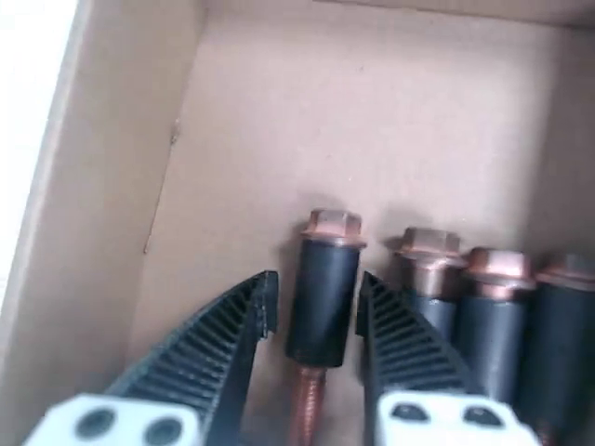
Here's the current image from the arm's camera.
1. Quick one: depth of the spot at (420,22) (m)?
The depth of the spot at (420,22) is 0.159 meters.
2. What's the range from the camera to the spot at (437,59) (m)?
Seen from the camera, the spot at (437,59) lies at a depth of 0.157 meters.
3. Is the spot at (350,289) in front of the spot at (162,317), as seen from the camera?
yep
4. How far off is the spot at (257,414) from the spot at (350,289) (m)?
In the real scene, the spot at (350,289) and the spot at (257,414) are separated by 0.062 meters, point to point.
5. I'm trying to figure out if the spot at (339,146) or the spot at (302,358) is closer to the camera. Which?
Looking at the spot at (339,146) and the spot at (302,358), the camera sits closer to the spot at (302,358).
6. Depth estimate for the spot at (257,414), please. Use m.
Judging by eye, the spot at (257,414) is 0.157 meters from the camera.
